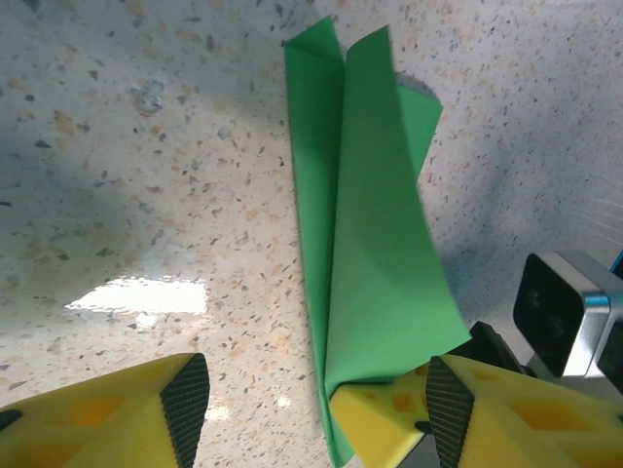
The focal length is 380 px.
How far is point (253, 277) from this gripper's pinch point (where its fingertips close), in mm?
49

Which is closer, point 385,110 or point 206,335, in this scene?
point 385,110

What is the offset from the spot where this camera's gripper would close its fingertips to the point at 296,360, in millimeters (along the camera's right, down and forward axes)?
(-8, 22, 76)

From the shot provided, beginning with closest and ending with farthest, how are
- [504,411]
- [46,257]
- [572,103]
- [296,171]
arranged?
[504,411] < [46,257] < [296,171] < [572,103]

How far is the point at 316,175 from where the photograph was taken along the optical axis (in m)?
0.13

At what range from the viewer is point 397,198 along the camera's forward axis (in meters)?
0.11

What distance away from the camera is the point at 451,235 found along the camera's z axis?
0.21 metres

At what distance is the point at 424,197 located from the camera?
0.17 meters

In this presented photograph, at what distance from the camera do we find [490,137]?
187 mm

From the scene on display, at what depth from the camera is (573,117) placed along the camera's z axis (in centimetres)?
23.7

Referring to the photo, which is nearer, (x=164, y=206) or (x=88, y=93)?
(x=88, y=93)

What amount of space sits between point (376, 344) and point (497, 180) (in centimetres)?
12.7

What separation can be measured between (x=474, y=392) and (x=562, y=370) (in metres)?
0.11

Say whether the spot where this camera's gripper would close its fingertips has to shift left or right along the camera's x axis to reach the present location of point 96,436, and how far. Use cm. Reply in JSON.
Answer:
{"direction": "left", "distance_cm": 3.4}

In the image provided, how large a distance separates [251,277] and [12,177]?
0.07 metres

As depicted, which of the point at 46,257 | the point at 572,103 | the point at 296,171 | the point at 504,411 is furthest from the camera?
the point at 572,103

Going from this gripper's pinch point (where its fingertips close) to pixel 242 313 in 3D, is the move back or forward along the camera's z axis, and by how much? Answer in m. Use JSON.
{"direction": "forward", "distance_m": 0.044}

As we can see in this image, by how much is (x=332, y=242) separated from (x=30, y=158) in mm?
95

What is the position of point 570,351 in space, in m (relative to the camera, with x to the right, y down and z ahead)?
(0.101, 0.046, 0.146)

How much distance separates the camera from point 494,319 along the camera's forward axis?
315 mm

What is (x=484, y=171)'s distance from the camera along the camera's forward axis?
0.20m

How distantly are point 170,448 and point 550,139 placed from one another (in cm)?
25.5

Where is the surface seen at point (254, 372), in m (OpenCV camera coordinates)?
(-0.023, 0.057, 0.156)

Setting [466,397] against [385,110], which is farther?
[385,110]

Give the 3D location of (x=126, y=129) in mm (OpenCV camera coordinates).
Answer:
(-44, -24, 88)

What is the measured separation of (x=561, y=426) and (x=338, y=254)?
0.08m

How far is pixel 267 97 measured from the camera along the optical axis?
10.7 cm
